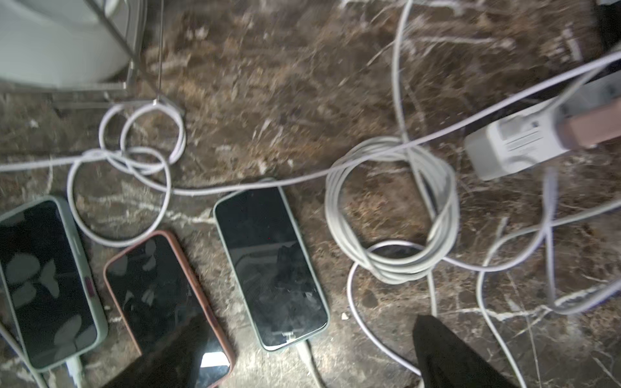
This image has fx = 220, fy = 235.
fingertips to the small phone located at (154, 287), forward component along the approach axis only in inches? Leave out the unit. 3.7
